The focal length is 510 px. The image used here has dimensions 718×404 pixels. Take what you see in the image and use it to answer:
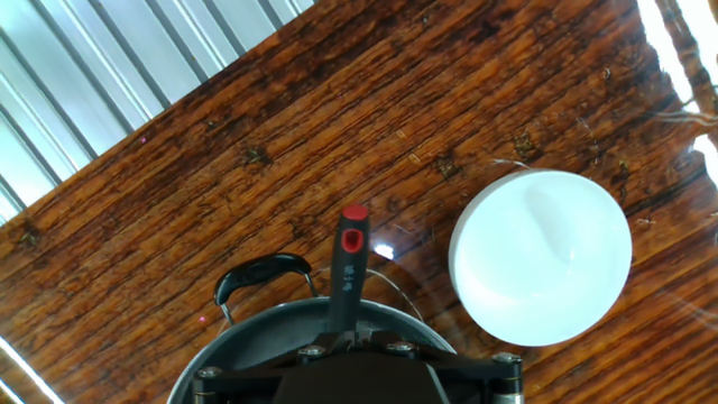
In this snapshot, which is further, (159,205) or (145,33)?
(159,205)

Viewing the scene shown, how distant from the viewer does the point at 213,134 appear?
44.2 centimetres

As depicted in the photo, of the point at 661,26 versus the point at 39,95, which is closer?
the point at 39,95

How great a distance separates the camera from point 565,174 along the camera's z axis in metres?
0.411

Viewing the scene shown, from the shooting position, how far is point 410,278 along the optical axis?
490mm

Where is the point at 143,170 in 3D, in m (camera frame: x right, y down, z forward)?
(-0.192, -0.034, 0.442)

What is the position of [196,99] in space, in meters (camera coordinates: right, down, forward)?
(-0.142, -0.094, 0.434)

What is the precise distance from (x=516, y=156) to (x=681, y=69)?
0.171m

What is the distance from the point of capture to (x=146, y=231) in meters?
0.455

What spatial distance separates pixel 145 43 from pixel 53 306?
251 millimetres

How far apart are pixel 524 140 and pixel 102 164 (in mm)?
376

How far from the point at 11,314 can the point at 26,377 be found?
0.209 feet

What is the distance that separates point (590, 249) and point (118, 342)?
44.1 centimetres

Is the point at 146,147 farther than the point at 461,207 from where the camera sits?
No

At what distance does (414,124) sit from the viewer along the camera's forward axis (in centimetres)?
45.7

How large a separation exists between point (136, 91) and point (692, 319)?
584 mm

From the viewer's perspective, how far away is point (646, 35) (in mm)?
458

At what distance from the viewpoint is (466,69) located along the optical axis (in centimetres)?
45.0

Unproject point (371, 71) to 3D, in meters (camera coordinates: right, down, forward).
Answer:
(0.007, -0.121, 0.443)

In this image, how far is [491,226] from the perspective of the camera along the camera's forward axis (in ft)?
1.507

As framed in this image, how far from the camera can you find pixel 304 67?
43.7 cm
